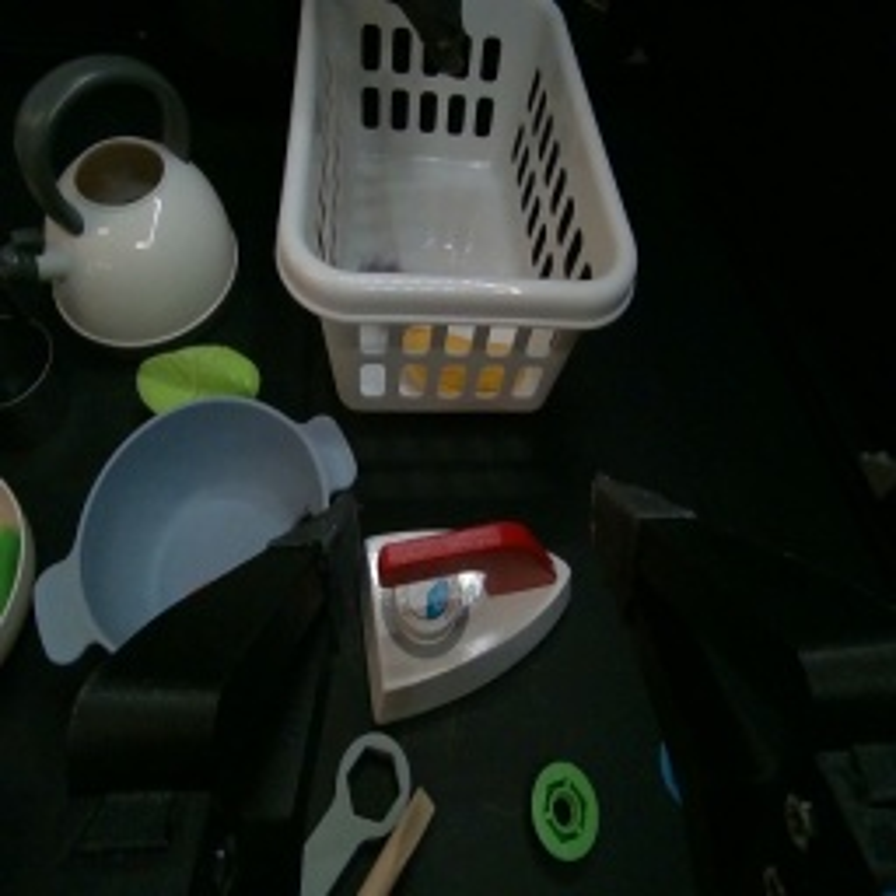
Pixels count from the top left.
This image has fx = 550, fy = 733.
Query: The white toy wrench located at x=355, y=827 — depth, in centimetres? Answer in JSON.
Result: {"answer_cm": 25.0}
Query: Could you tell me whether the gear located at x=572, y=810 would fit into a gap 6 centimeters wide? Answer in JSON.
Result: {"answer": true}
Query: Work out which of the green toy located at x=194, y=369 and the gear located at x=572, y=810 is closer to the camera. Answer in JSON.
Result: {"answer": "gear"}
